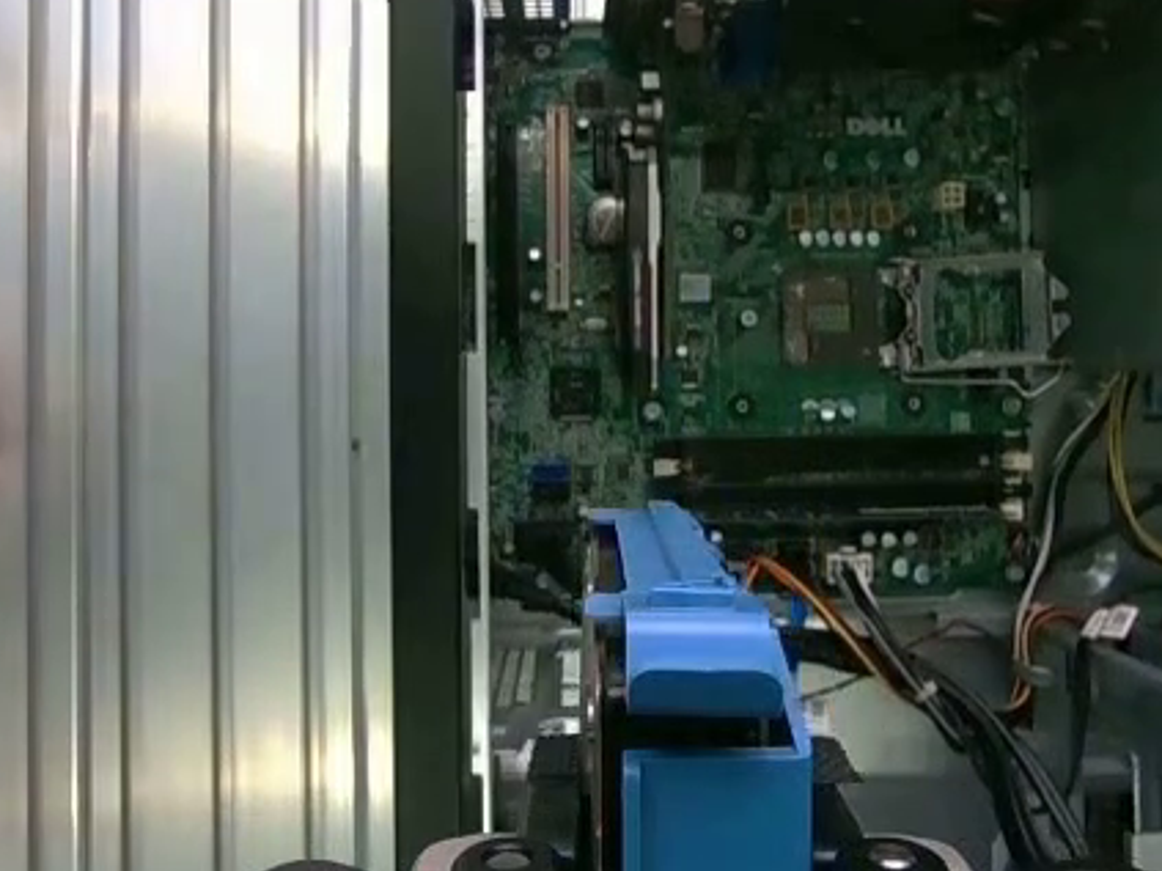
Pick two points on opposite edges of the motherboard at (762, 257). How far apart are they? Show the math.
True size ≈ 20.7 cm
Endpoints: (739, 560), (777, 81)
Size in pixels = √((777 - 739)² + (560 - 81)²) = 481 px
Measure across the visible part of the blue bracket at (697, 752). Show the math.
True size ≈ 2.1 cm
Endpoints: (620, 760), (809, 741)
Size in pixels = √((809 - 620)² + (760 - 741)²) = 190 px
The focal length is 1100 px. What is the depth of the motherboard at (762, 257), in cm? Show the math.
Depth = focal length · true size / size in pixels = 1100 · 20.7 / 481 = 47.3 cm
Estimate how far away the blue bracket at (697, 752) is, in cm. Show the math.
Depth = focal length · true size / size in pixels = 1100 · 2.1 / 190 = 12.2 cm
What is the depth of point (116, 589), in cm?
47.5
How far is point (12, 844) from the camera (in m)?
0.468
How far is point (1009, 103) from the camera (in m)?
0.476
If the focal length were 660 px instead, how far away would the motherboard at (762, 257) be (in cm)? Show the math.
Depth = focal length · true size / size in pixels = 660 · 20.7 / 481 = 28.4 cm
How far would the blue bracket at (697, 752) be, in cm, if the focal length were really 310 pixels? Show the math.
Depth = focal length · true size / size in pixels = 310 · 2.1 / 190 = 3.4 cm
